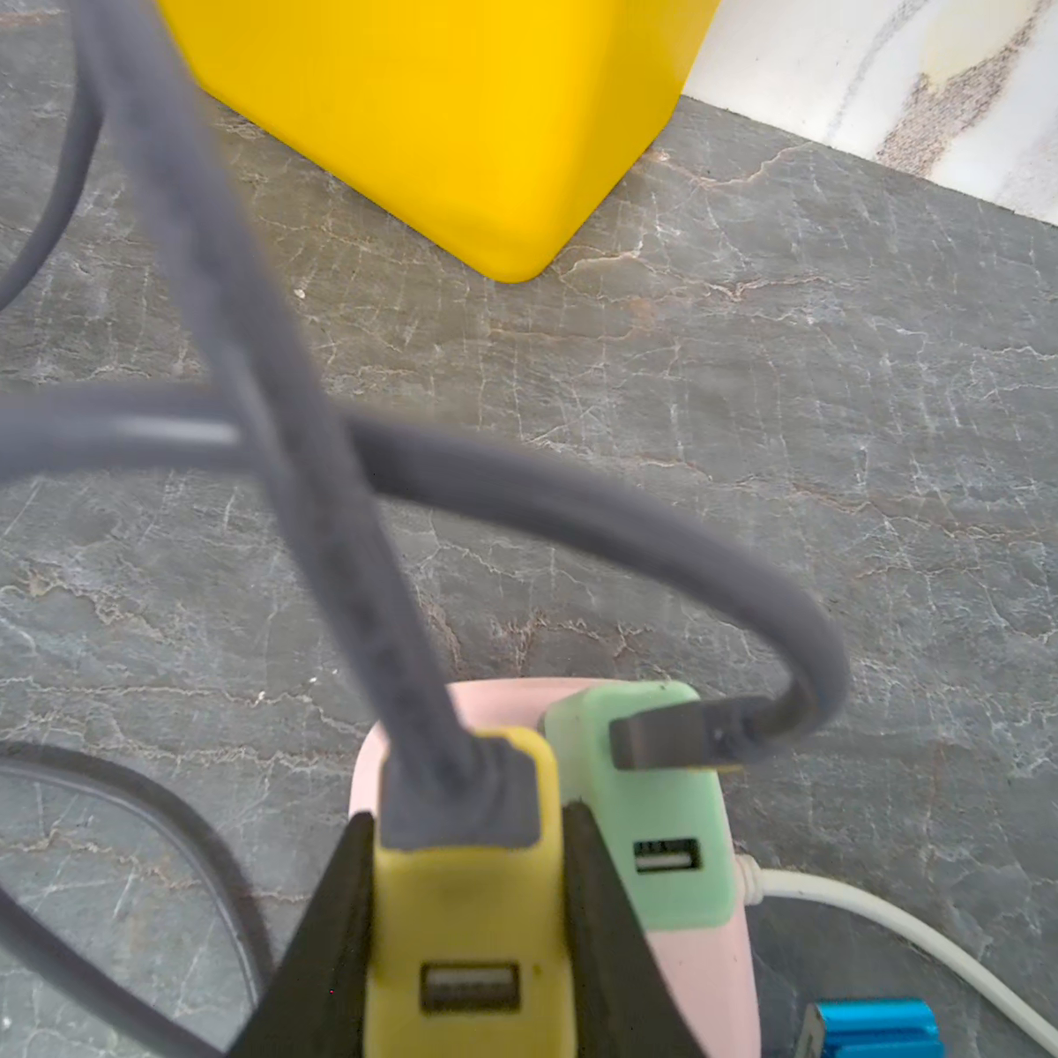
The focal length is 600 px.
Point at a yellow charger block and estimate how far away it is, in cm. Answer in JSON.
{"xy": [468, 972], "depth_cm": 7.4}
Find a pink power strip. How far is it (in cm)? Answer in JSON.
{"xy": [704, 960], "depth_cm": 13.4}
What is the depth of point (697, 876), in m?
0.104
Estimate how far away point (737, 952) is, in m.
0.137
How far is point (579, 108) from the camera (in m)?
0.180
